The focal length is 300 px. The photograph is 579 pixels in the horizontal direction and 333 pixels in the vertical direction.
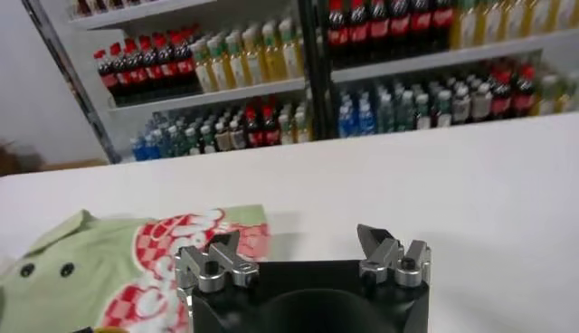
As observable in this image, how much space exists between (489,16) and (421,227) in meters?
1.032

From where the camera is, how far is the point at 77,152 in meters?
2.247

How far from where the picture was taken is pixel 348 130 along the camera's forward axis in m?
1.231

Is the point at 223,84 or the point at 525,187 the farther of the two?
the point at 223,84

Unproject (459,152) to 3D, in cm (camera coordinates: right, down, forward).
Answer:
(22.1, -2.6, 39.0)

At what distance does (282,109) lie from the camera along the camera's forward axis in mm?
1311

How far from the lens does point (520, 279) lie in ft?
0.784

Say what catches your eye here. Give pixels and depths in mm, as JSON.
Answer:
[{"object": "collar", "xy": [62, 233], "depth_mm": 397}]

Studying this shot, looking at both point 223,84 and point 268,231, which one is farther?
point 223,84

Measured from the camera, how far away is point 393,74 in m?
1.293

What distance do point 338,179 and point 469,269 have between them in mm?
180

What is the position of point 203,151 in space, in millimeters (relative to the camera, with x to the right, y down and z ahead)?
(-405, -95, 1374)

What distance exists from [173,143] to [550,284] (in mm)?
1366

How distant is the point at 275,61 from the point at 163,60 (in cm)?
45.1

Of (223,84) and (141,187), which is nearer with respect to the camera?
(141,187)

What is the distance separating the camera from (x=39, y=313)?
306 millimetres

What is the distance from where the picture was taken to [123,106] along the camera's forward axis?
1288 mm

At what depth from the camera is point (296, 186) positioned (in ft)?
1.309
